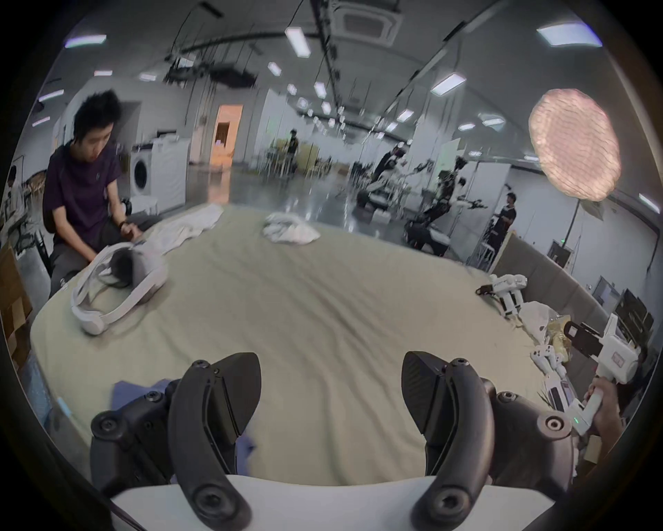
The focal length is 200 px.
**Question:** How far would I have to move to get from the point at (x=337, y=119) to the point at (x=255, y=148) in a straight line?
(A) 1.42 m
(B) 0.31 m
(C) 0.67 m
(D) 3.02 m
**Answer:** D

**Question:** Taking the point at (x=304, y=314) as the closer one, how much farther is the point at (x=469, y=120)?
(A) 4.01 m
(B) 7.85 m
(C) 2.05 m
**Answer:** A

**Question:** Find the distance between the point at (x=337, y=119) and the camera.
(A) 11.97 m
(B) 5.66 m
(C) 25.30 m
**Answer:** B

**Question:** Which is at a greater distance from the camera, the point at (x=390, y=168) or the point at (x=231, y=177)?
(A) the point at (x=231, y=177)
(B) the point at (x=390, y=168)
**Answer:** A

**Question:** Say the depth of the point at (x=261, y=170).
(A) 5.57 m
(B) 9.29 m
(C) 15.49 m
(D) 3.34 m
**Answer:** A

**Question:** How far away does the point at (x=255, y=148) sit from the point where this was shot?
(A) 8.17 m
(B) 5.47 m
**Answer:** B

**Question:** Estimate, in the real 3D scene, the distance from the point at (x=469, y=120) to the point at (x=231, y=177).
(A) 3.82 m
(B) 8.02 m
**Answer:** B

